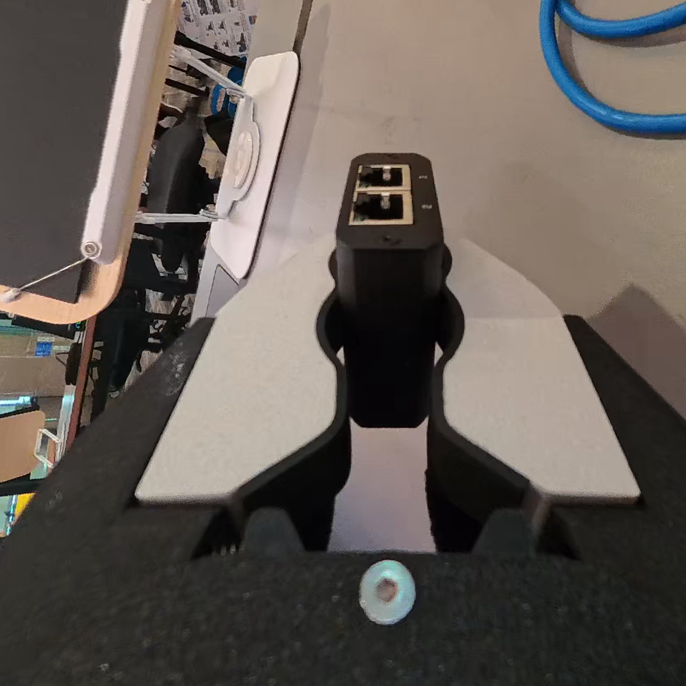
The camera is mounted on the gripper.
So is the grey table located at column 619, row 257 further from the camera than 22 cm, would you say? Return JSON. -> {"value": false}
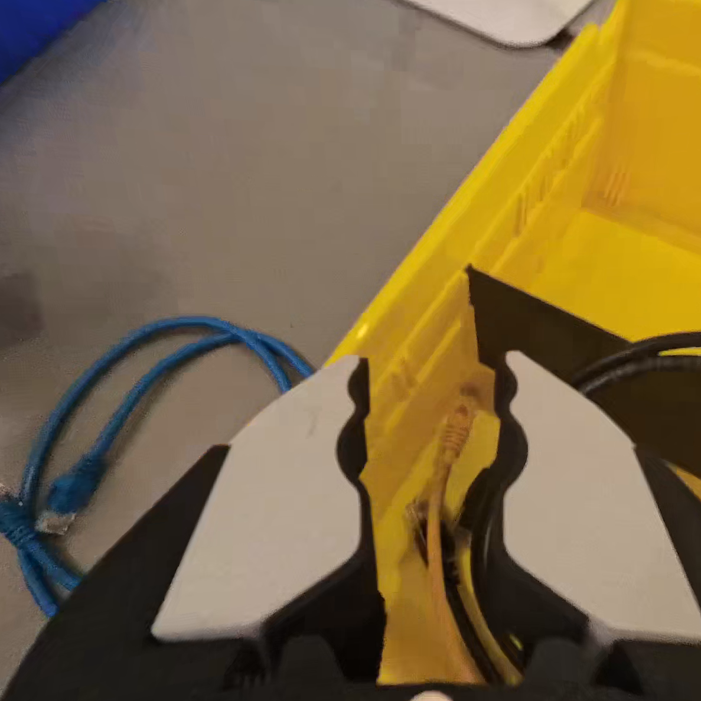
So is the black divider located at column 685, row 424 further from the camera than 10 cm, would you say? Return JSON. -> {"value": true}
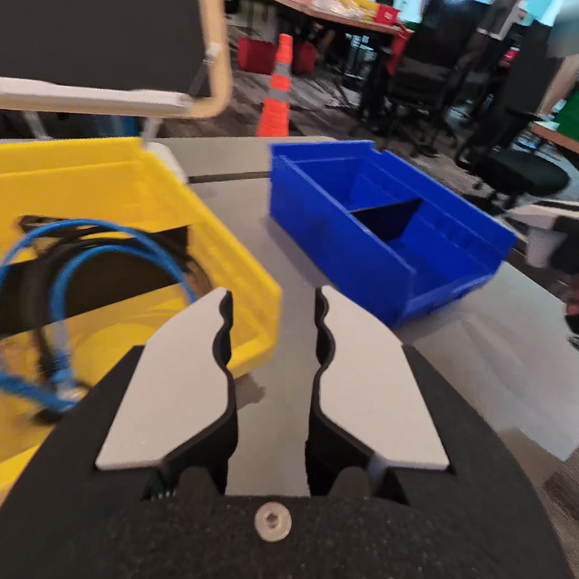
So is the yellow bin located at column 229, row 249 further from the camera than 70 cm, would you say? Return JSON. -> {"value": false}
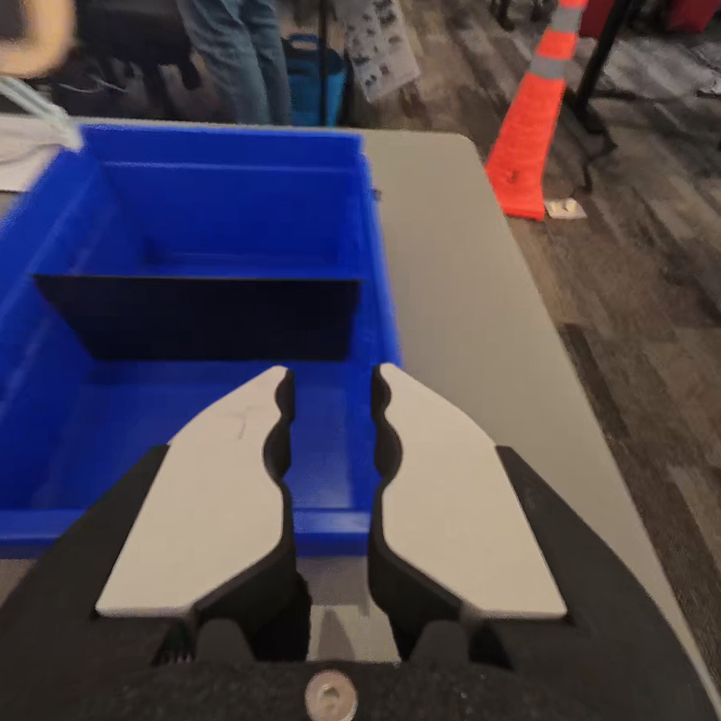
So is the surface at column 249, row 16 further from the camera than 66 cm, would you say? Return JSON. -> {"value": true}
